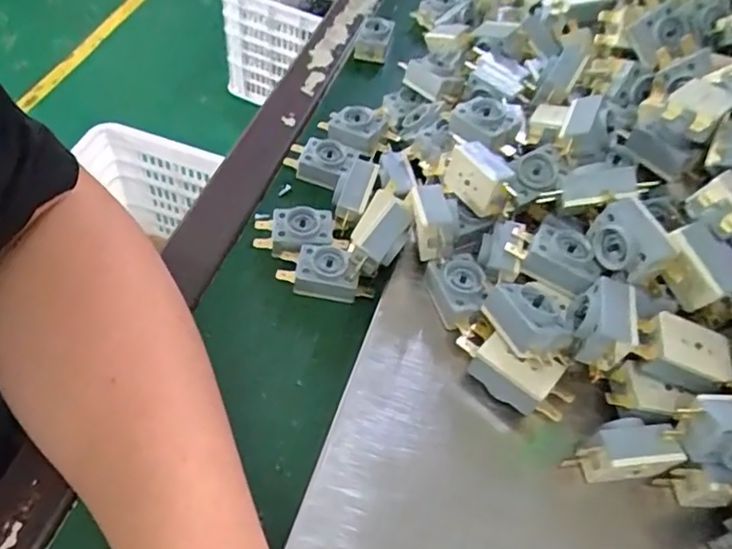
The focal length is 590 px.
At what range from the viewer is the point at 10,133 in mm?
258

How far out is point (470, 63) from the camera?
43.8 cm

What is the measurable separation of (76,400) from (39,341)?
36mm

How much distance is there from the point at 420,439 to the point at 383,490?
1.25 inches

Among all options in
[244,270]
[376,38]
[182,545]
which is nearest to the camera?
[182,545]

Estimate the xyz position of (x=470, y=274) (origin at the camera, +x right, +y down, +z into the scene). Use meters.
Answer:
(0.056, 0.000, 0.322)

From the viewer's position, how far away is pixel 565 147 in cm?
34.6

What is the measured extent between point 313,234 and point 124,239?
115 mm

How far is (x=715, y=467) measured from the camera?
27.5 centimetres

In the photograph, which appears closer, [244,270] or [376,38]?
[244,270]

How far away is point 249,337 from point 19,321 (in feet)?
0.39

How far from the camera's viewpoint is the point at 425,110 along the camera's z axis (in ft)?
1.38

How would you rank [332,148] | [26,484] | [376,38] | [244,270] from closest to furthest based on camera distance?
[26,484]
[244,270]
[332,148]
[376,38]

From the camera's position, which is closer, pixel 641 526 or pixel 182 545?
pixel 182 545

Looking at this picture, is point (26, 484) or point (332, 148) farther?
point (332, 148)

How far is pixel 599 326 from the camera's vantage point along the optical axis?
11.22 inches

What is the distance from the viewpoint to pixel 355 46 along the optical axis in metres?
0.49

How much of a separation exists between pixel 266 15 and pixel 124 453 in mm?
1368

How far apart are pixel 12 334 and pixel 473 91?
13.15 inches

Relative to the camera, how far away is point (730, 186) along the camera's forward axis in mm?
301

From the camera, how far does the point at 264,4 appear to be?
136.9 cm

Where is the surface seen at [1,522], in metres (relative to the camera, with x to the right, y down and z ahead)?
(-0.167, 0.114, 0.258)

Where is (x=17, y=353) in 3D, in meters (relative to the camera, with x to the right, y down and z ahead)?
(-0.159, 0.036, 0.256)
